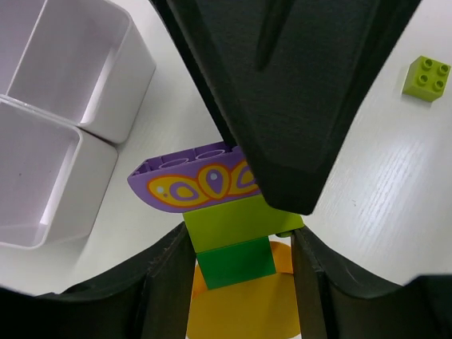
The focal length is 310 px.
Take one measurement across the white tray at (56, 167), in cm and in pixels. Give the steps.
True size ≈ 9.1 cm
Edge pixels: (58, 121), (58, 241)
Apparent size = 241 − 121 = 120 px
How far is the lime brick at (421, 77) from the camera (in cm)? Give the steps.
True size ≈ 3.5 cm
Edge pixels: (408, 73), (445, 85)
Apparent size = √((445 − 408)² + (85 − 73)²) = 39 px
Distance from the camera = focal length × true size / apparent size = 310 × 3.5 / 39 = 27.8 cm
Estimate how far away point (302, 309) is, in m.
0.116
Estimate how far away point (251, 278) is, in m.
0.135
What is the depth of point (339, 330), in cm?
6.4
